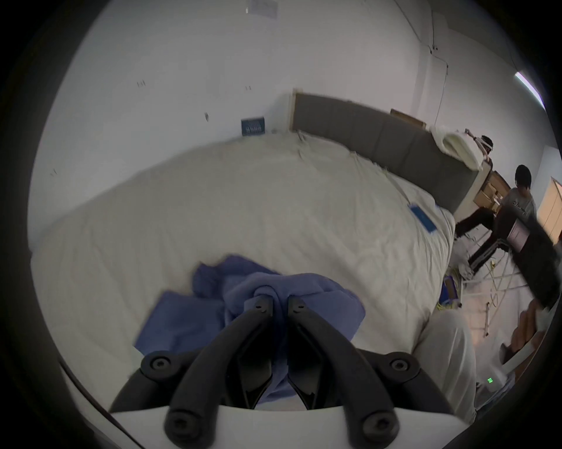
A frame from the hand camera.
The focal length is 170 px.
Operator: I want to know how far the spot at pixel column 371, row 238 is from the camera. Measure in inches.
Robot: roughly 16.1 inches
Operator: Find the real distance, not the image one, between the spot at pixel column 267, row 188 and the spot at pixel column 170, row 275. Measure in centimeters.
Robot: roughly 37.5 centimeters
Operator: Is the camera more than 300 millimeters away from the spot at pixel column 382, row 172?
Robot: yes
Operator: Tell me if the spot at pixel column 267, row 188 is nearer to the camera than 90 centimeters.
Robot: yes
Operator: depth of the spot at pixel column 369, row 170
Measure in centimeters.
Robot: roughly 65.5 centimeters
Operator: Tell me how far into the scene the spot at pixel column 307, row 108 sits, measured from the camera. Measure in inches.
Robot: roughly 34.3 inches
